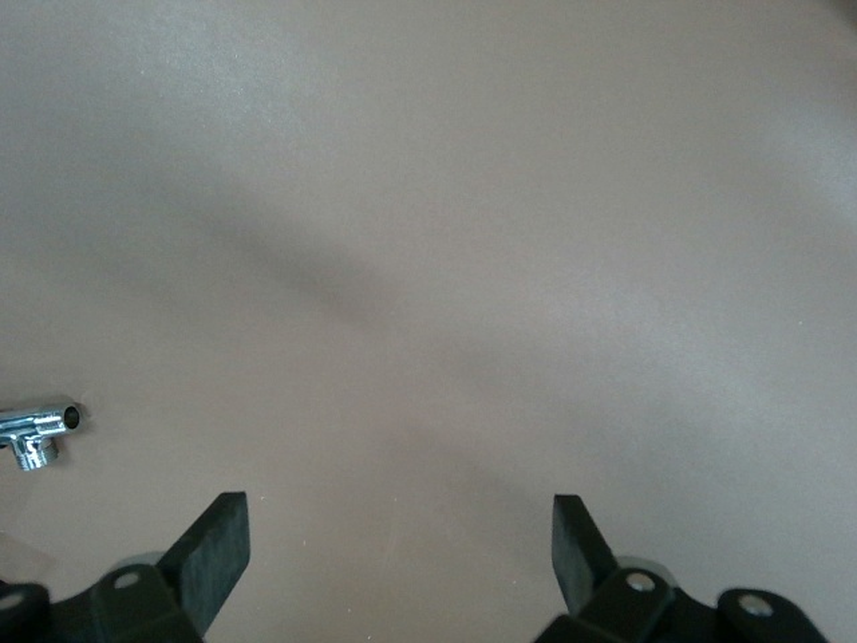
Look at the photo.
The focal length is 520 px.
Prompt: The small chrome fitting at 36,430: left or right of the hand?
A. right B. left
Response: B. left

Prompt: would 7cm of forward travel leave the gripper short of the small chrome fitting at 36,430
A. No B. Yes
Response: B. Yes

